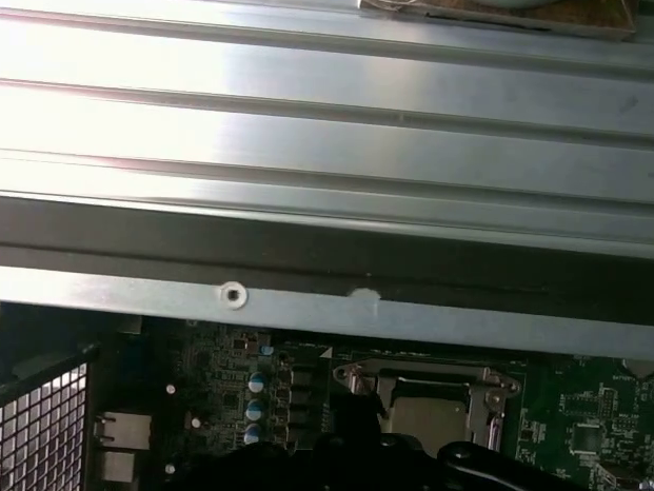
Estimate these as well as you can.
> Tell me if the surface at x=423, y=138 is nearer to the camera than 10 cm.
No.
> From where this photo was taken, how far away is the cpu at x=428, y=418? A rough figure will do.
Roughly 22 cm.
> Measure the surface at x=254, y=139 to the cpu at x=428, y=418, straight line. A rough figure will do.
Looks like 18 cm.
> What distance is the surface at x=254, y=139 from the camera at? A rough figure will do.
Depth: 24 cm.
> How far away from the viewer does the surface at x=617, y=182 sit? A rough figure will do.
It's roughly 25 cm from the lens.
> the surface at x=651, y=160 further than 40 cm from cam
No.
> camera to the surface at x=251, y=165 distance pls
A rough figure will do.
It's about 24 cm away.
